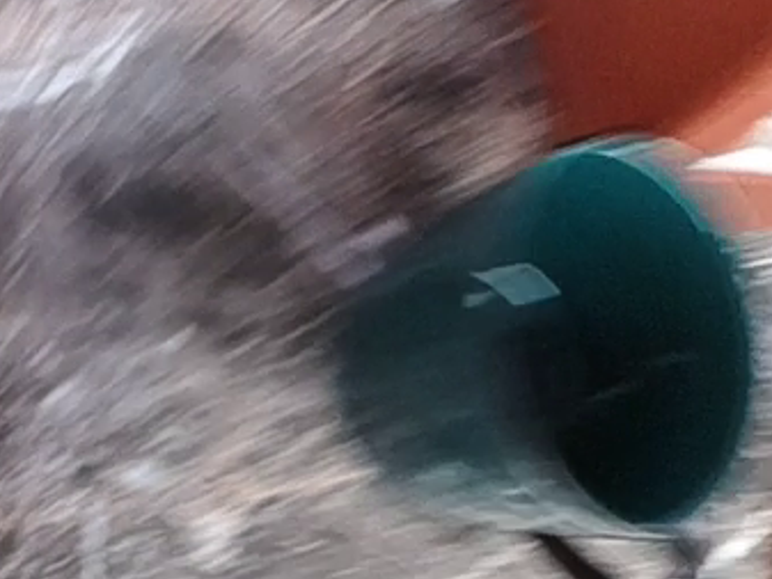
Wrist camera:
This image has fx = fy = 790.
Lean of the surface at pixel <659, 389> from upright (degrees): 3
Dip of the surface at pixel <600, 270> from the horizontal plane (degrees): 90
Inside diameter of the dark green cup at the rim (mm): 77
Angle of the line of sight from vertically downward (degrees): 30
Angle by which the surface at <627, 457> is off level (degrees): 85
